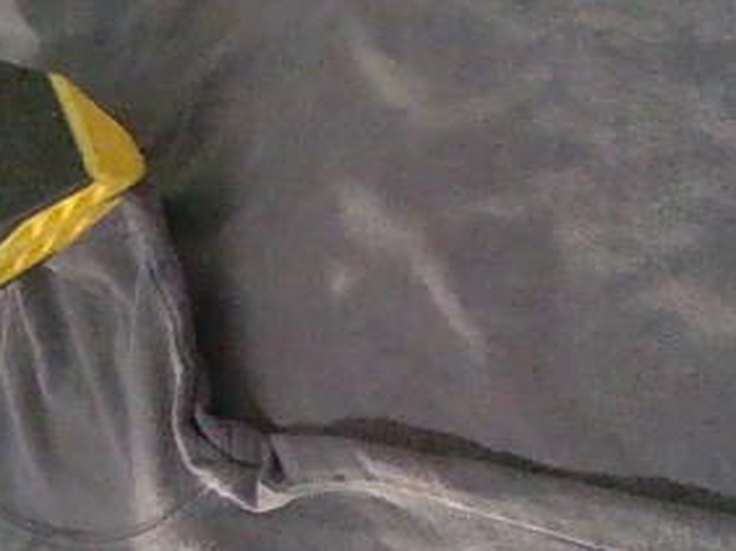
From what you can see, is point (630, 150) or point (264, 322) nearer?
point (630, 150)

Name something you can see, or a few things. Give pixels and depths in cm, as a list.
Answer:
- t-shirt (653, 97): 22.3 cm

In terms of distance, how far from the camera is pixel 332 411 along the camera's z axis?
306 millimetres

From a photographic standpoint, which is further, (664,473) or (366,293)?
(366,293)

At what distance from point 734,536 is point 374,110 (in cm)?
15.0

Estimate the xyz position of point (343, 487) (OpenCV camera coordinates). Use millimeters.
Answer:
(-7, 63, 301)

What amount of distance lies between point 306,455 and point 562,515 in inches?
3.80

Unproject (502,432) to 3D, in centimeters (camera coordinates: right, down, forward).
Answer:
(3.4, 3.9, 25.5)

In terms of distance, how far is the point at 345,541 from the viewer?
303mm

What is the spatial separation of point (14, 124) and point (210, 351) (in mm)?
109

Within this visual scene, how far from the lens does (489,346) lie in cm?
25.9

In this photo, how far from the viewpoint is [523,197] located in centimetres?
25.0

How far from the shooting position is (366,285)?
0.965 feet

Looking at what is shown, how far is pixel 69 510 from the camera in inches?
17.14

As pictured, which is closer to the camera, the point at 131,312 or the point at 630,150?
the point at 630,150

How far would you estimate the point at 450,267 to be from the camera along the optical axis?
0.884 ft

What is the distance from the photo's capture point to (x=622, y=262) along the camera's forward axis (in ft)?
0.750

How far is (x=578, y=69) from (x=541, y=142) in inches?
0.74
